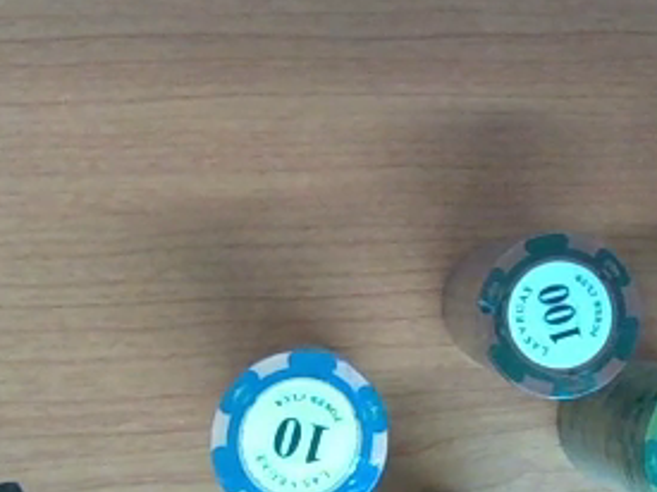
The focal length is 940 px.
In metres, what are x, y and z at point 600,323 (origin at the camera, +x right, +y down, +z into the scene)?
(0.065, 0.019, 0.218)

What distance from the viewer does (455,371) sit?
285 mm

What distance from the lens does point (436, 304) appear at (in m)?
0.29

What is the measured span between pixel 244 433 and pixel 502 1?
0.530 ft

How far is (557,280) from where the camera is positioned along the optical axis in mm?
219

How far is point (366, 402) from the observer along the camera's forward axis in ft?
0.71

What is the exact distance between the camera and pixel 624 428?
0.756 feet

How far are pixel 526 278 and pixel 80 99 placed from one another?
0.15 m

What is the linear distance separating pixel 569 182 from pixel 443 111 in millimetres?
46

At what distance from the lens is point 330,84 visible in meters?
0.29

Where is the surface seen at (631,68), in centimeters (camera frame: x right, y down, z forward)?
(9.9, -5.8, 29.2)

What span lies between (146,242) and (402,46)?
0.321 ft

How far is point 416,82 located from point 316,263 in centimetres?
6.5

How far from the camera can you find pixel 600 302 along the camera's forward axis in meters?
0.22

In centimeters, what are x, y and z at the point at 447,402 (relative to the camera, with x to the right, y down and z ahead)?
(3.7, 4.7, 28.4)

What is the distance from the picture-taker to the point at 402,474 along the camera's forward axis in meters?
0.28

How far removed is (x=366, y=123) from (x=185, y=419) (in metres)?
0.10

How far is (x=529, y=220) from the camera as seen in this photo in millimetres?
289
